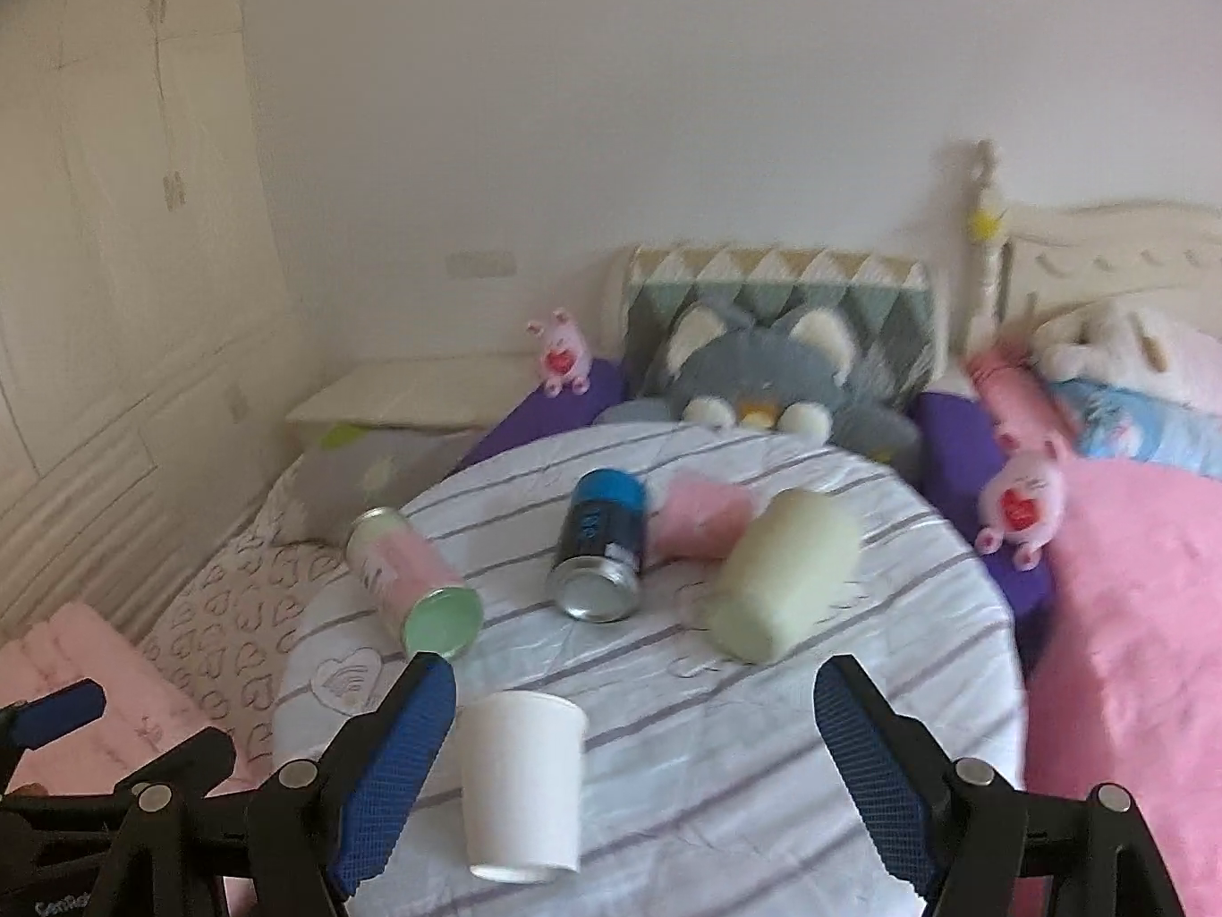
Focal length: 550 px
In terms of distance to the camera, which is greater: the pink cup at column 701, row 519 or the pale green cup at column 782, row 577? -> the pink cup
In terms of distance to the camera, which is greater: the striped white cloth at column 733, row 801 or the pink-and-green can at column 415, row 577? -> the pink-and-green can
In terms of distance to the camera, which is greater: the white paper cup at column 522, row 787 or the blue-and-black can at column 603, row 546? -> the blue-and-black can
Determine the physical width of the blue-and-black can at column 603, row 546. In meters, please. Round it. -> 0.06 meters
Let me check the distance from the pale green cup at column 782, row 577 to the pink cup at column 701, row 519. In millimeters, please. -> 91 millimeters
